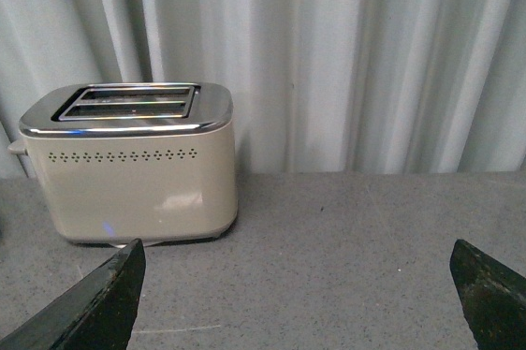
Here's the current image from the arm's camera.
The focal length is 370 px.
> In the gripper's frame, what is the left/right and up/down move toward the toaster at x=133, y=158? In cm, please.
left 15.5, down 13.8
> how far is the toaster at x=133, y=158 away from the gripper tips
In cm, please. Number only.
36.4
